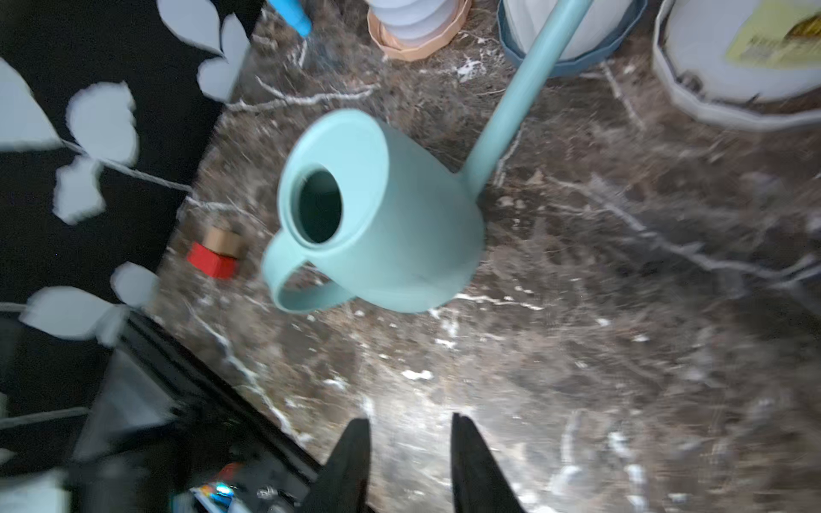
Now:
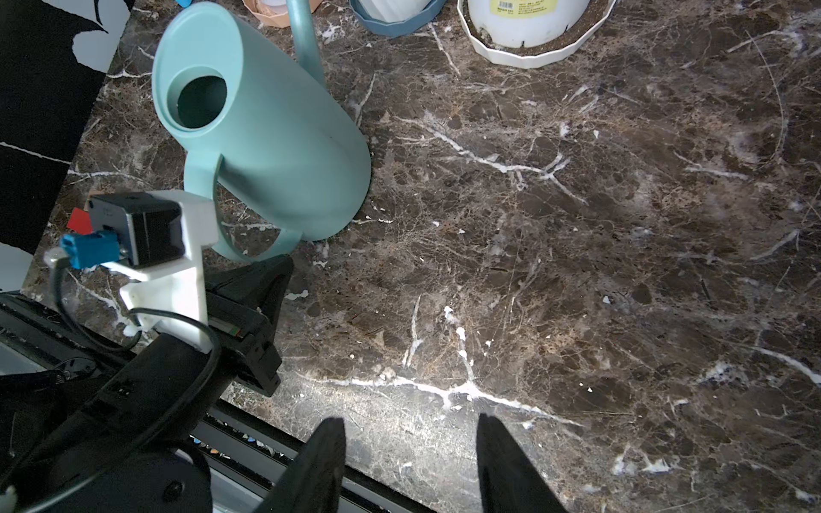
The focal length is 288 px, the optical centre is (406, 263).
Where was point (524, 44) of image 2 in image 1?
[757, 96]
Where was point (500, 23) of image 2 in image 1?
[733, 72]
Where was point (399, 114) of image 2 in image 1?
[555, 175]
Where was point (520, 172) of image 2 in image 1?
[736, 273]
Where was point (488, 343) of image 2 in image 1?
[675, 496]
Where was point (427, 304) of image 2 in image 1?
[586, 423]
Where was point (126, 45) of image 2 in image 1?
[245, 76]
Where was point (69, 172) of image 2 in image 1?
[187, 199]
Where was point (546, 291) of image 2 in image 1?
[777, 448]
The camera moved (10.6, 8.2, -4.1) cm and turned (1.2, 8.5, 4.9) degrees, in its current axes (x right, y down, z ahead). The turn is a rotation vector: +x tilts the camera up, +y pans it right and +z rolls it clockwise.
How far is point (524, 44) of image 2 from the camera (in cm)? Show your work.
In image 1: (757, 96)
Lens distortion: small, but non-square pixels can throw off triangulation
Estimated depth ≈ 31.4 cm
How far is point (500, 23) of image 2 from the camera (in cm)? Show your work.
In image 1: (733, 72)
Lens distortion: small, but non-square pixels can throw off triangulation
Estimated depth ≈ 29.9 cm
